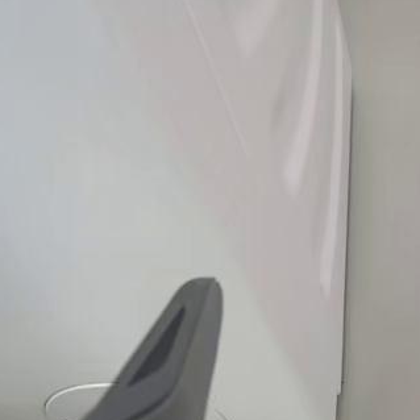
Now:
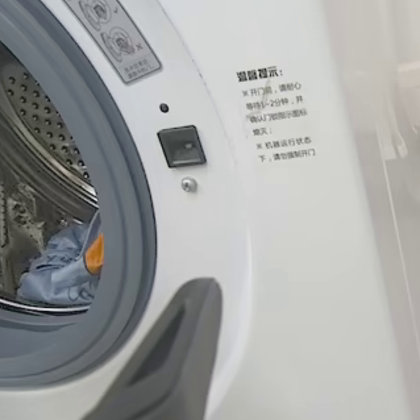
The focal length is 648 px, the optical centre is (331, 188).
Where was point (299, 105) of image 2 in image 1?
out of view
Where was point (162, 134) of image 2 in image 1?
out of view
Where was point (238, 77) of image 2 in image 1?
out of view
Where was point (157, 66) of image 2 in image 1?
out of view
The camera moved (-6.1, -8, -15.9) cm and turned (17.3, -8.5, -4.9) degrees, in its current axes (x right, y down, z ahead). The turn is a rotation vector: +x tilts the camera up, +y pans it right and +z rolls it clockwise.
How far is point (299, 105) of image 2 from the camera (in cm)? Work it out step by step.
Match in image 1: out of view, so can't triangulate
Depth ≈ 28.7 cm
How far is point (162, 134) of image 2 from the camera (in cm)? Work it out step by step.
Match in image 1: out of view, so can't triangulate
Depth ≈ 32.9 cm
